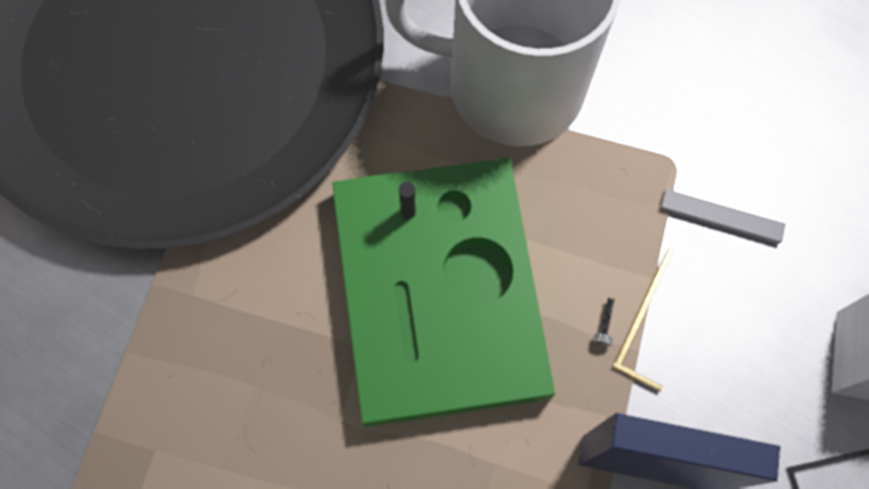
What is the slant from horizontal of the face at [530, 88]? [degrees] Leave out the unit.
90
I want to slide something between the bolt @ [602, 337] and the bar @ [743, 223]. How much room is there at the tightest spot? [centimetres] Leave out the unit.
6
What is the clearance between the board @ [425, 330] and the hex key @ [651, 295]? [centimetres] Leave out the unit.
3
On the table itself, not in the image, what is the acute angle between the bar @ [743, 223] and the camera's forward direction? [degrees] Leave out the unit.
74
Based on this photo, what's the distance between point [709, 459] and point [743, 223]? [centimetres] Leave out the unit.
16
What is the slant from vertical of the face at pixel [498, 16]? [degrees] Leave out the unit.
0
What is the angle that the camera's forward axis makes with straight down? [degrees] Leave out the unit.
18
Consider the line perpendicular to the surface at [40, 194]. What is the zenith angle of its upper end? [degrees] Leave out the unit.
25
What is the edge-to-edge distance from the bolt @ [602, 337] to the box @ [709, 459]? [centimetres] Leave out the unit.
5
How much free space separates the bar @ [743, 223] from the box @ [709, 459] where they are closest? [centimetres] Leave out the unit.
12
